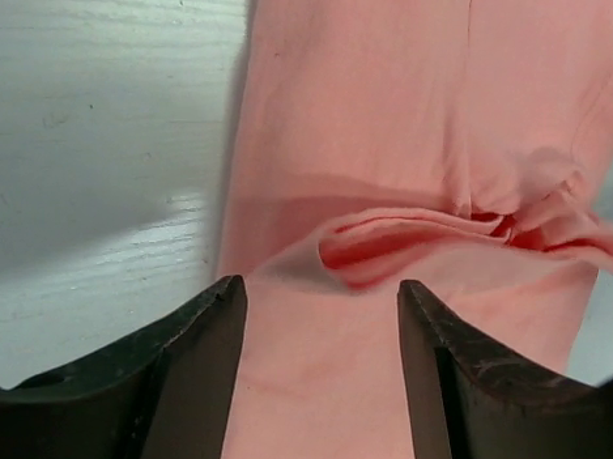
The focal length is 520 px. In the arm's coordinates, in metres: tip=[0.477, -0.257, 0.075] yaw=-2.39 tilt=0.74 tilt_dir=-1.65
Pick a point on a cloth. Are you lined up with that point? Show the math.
Cloth: at (447, 80)
Where the gripper would land, going straight down: (254, 237)
Gap right in the image ≈ 0.085 m
Gap up in the image ≈ 0.050 m
Image right, in the arm's axes = (cos(yaw), sin(yaw)) = (cos(-2.39), sin(-2.39)) = (-0.731, -0.683)
Image up, in the arm's axes = (-sin(yaw), cos(yaw)) = (0.683, -0.731)
Move = gap right × image right + gap up × image up = 0.085 × (-0.731, -0.683) + 0.050 × (0.683, -0.731) = (-0.028, -0.095) m
New position = tip + move = (0.477, -0.257) + (-0.028, -0.095) = (0.449, -0.352) m
Distance to move = √((-0.028)² + (-0.095)²) = 0.099 m
Lined up (within 0.02 m)? 0.099 ≥ 0.02, so no
